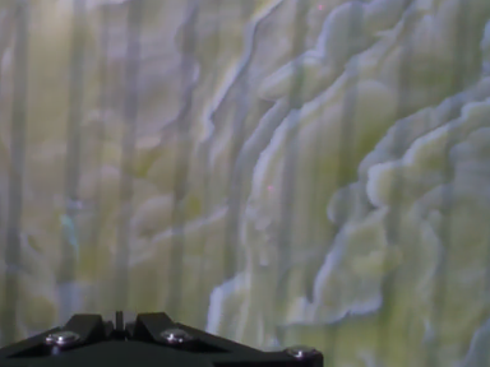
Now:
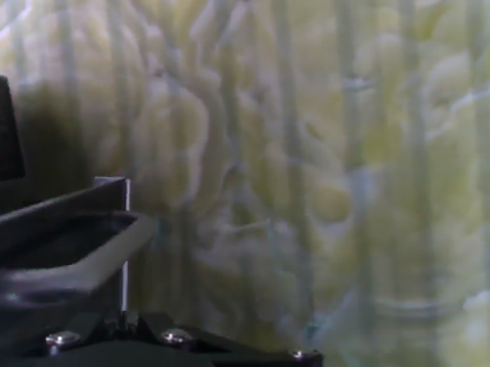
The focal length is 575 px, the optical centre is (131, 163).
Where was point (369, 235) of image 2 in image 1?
hidden
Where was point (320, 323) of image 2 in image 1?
out of view
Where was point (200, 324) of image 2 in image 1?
out of view
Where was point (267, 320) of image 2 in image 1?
out of view
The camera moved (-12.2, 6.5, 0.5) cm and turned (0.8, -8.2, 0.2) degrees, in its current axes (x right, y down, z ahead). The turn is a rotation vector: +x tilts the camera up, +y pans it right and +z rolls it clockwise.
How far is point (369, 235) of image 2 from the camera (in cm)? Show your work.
In image 1: hidden, so can't triangulate
Depth by eye ≈ 41.6 cm
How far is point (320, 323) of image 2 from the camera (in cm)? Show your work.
In image 1: out of view, so can't triangulate
Depth by eye ≈ 42.3 cm
